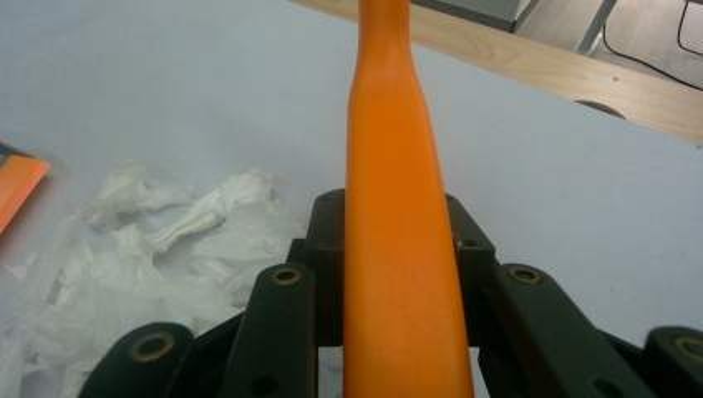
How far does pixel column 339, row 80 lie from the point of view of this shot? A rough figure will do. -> 25 cm.
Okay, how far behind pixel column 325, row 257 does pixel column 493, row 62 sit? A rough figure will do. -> Pixel column 493, row 62 is 22 cm farther back.
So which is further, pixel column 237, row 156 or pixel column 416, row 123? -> Looks like pixel column 237, row 156.
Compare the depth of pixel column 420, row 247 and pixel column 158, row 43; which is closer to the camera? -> Pixel column 420, row 247, it seems.
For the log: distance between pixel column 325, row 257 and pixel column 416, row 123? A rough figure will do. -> roughly 4 cm
